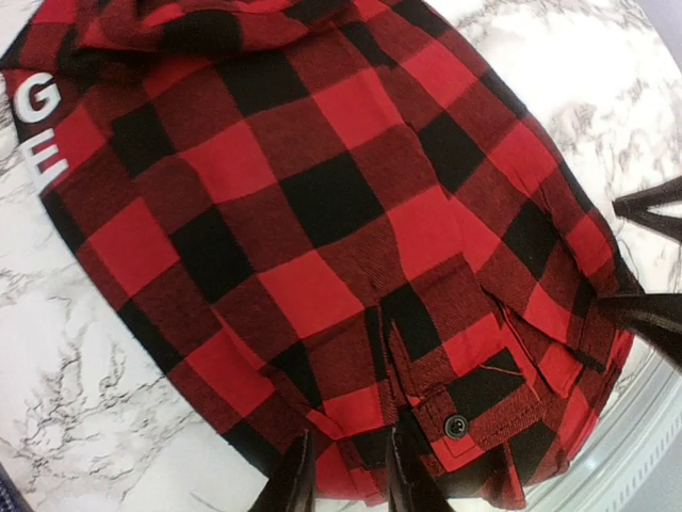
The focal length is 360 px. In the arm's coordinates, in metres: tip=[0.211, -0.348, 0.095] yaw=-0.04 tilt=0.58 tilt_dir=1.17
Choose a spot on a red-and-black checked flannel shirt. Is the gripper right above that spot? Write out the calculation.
Red-and-black checked flannel shirt: at (330, 223)
Spot straight below the gripper: (318, 391)
Error right in the picture ≈ 0.008 m
Error up in the picture ≈ 0.079 m
Picture right, in the arm's axes = (cos(yaw), sin(yaw)) = (cos(-0.04), sin(-0.04)) = (0.999, -0.040)
Picture up, in the arm's axes = (-sin(yaw), cos(yaw)) = (0.040, 0.999)
Move = error right × picture right + error up × picture up = 0.008 × (0.999, -0.040) + 0.079 × (0.040, 0.999) = (0.011, 0.079) m
New position = tip + move = (0.211, -0.348) + (0.011, 0.079) = (0.222, -0.269) m
Length of the move = √(0.011² + 0.079²) = 0.080 m
Lined up (within 0.02 m)? 0.080 ≥ 0.02, so no
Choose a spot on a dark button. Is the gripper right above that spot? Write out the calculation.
Dark button: at (455, 426)
Spot straight below the gripper: (318, 391)
Error right in the picture ≈ 0.063 m
Error up in the picture ≈ -0.020 m
Picture right, in the arm's axes = (cos(yaw), sin(yaw)) = (cos(-0.04), sin(-0.04)) = (0.999, -0.040)
Picture up, in the arm's axes = (-sin(yaw), cos(yaw)) = (0.040, 0.999)
Move = error right × picture right + error up × picture up = 0.063 × (0.999, -0.040) + (-0.020) × (0.040, 0.999) = (0.062, -0.023) m
New position = tip + move = (0.211, -0.348) + (0.062, -0.023) = (0.273, -0.371) m
Length of the move = √(0.062² + (-0.023)²) = 0.066 m
Lined up (within 0.02 m)? 0.066 ≥ 0.02, so no
